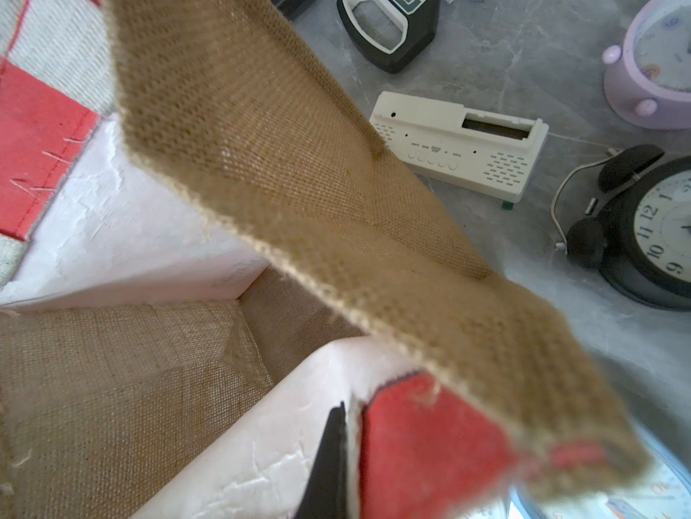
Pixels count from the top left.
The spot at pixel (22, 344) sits 178 mm from the camera.
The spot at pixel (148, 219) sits 176 mm from the camera.
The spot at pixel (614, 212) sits 190 mm from the camera.
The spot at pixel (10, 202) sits 122 mm from the camera.
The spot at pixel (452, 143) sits 262 mm from the camera.
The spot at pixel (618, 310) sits 213 mm from the camera.
